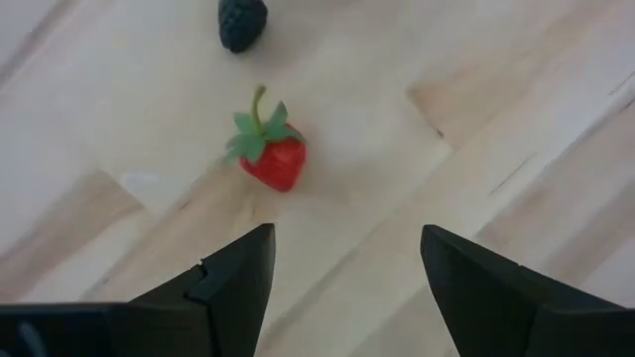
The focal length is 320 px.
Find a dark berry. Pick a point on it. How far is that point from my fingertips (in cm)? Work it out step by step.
Where the fingertips would meet: at (349, 239), depth ≈ 11.0 cm
Dark berry: at (243, 23), depth ≈ 14.3 cm
Forward = object depth - fingertip depth = 14.3 - 11.0 = 3.3 cm
Right of the fingertips ≈ -4.4 cm
Down from the fingertips ≈ -9.0 cm
Straight-line distance = √(forward² + right² + down²) = √(3.3² + (-4.4)² + (-9.0)²) = 10.5 cm
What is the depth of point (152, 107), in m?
0.152
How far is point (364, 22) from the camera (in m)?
0.165
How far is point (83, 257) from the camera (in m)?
0.152
